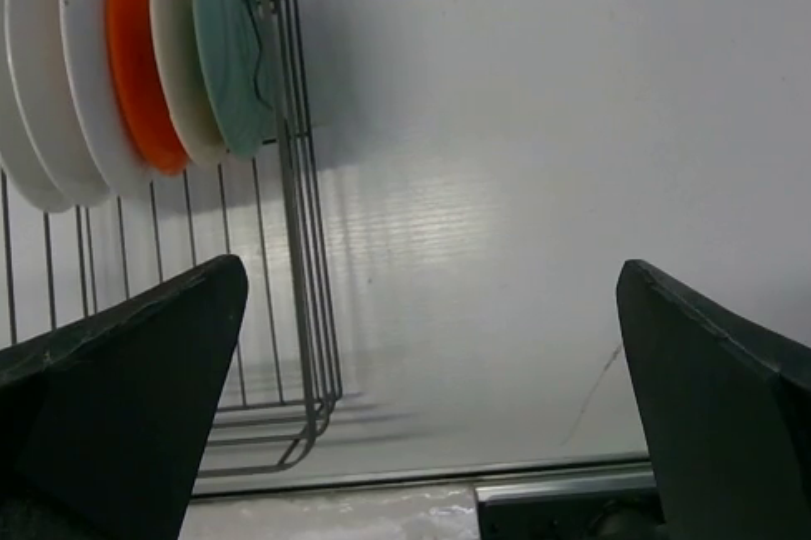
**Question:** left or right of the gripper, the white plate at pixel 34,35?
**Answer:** left

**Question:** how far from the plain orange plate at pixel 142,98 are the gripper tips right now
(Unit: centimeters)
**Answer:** 31.1

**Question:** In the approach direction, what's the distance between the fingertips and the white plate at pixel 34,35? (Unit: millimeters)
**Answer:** 228

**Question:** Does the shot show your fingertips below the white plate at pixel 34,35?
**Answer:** yes

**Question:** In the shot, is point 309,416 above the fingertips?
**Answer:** no

